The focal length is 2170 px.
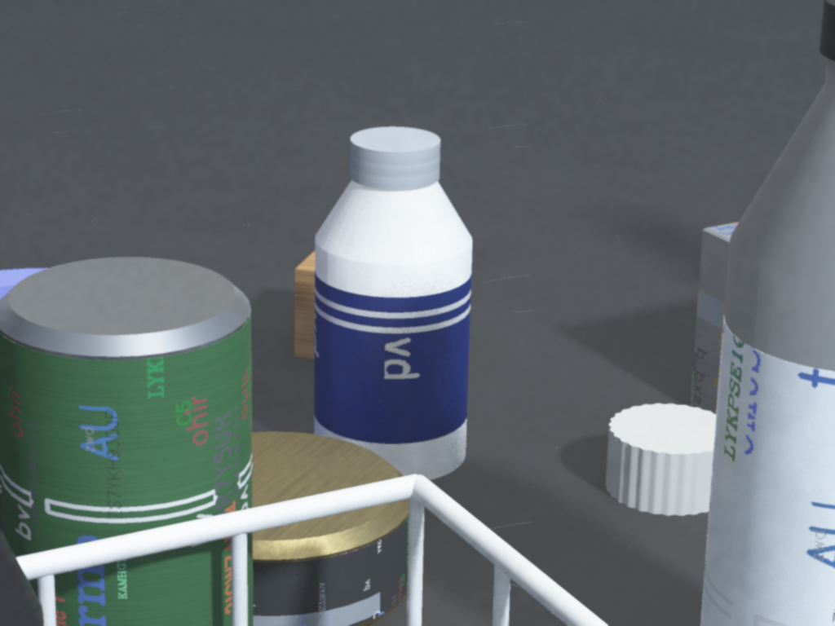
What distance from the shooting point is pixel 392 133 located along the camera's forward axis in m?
0.73

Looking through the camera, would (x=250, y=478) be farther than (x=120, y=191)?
No

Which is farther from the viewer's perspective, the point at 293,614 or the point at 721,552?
the point at 293,614

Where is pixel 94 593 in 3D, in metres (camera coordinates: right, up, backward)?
(-0.083, -0.072, -0.555)

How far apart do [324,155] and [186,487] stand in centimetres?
56.7

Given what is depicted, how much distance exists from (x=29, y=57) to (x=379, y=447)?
0.61m

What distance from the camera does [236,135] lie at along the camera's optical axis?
113.3 cm

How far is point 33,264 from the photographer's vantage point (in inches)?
37.06

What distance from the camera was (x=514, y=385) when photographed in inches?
32.51

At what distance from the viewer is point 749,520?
0.55 metres

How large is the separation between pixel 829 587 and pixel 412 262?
0.22 m

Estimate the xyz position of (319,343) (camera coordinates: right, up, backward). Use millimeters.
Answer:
(-33, -10, -741)

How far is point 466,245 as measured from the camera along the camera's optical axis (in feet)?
2.39

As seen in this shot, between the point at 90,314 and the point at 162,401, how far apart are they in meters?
0.03

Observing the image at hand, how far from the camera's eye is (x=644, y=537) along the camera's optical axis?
70.8 cm

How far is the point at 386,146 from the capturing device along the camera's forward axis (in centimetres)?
71.8

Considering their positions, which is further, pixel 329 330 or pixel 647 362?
pixel 647 362

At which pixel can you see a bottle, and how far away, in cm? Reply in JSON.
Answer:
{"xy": [394, 308], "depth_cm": 71.9}
